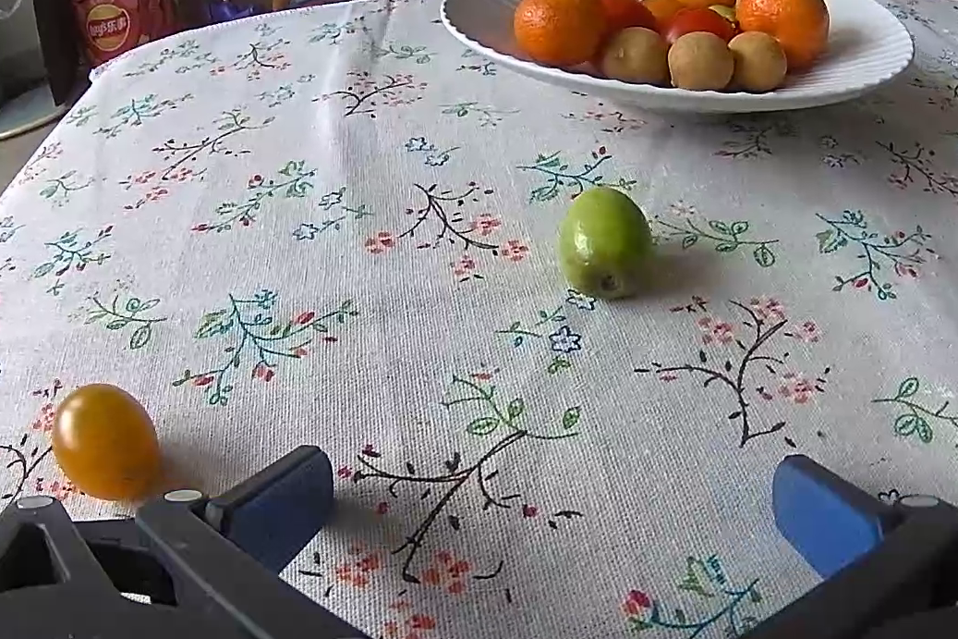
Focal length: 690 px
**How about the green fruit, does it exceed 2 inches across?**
nope

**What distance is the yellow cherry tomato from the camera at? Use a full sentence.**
The distance between the lens and the yellow cherry tomato is 5.3 inches.

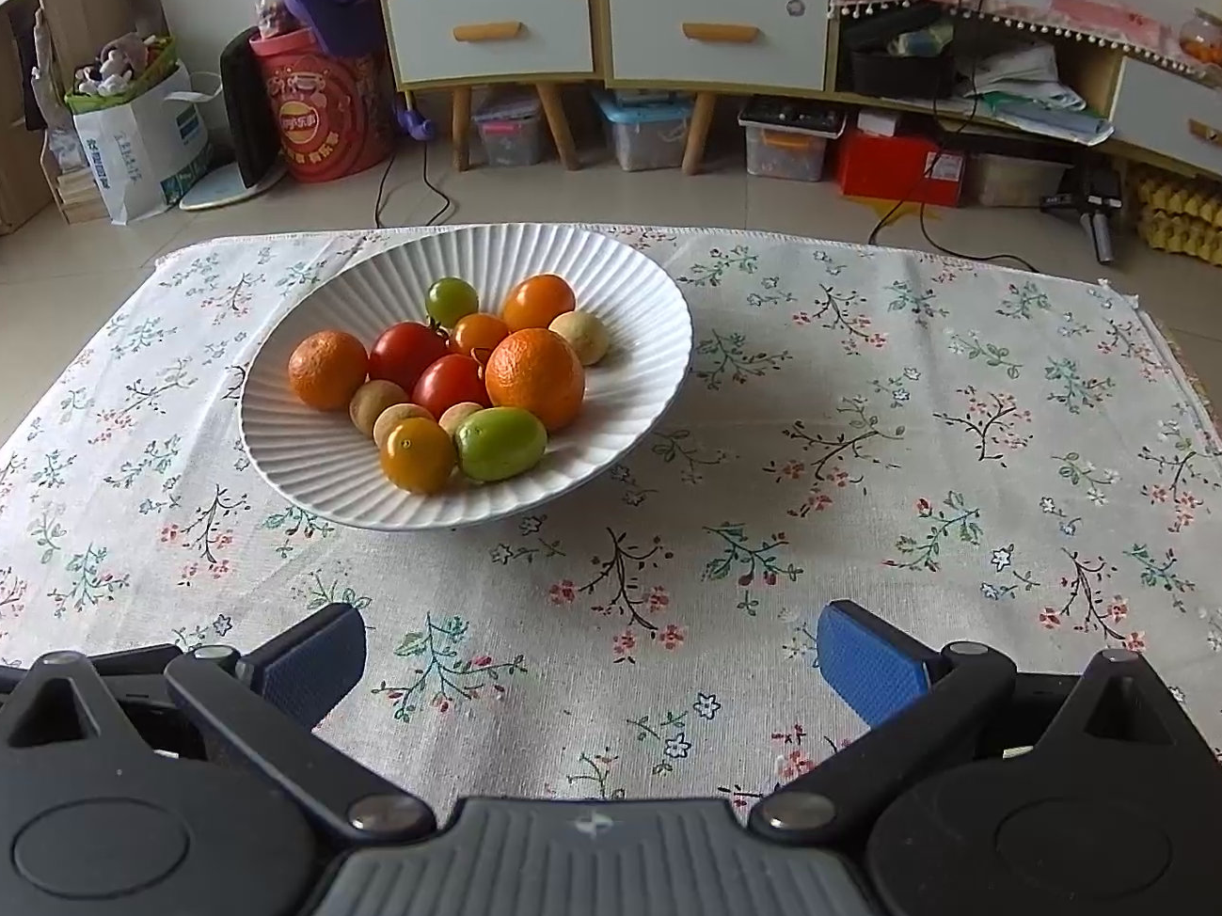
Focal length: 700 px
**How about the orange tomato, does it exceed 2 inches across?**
nope

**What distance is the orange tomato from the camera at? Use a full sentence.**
The distance between the lens and the orange tomato is 9.8 inches.

